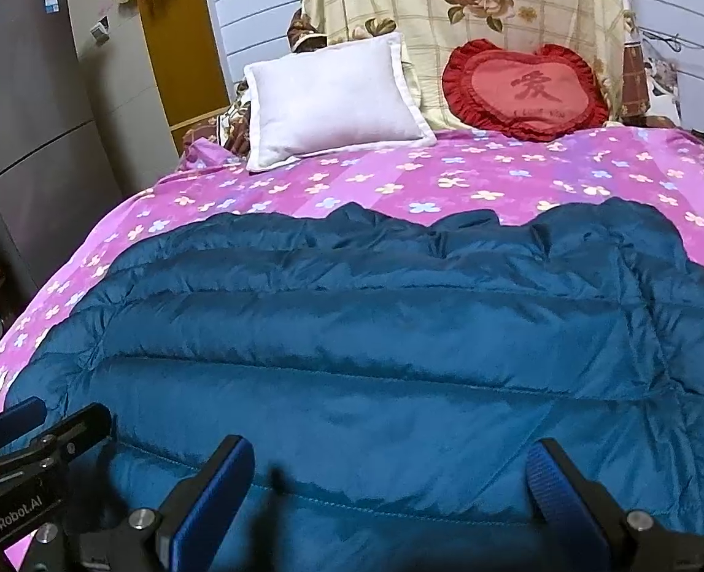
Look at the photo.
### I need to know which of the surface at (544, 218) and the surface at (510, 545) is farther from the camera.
the surface at (544, 218)

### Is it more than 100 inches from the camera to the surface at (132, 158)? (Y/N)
N

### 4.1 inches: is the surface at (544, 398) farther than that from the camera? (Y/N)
Y

